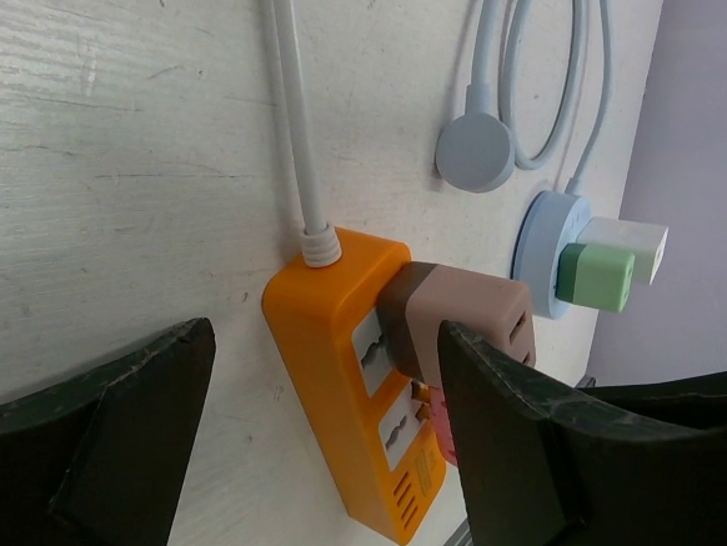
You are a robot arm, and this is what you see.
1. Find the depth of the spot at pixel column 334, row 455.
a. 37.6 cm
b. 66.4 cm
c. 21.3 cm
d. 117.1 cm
c. 21.3 cm
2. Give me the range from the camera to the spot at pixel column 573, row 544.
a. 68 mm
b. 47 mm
a. 68 mm
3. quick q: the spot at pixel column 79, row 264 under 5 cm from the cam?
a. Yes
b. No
b. No
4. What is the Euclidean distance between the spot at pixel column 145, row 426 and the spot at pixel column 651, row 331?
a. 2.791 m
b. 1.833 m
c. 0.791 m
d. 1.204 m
c. 0.791 m
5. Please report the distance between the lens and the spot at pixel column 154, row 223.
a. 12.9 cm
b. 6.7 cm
a. 12.9 cm
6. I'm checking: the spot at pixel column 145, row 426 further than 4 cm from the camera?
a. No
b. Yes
b. Yes
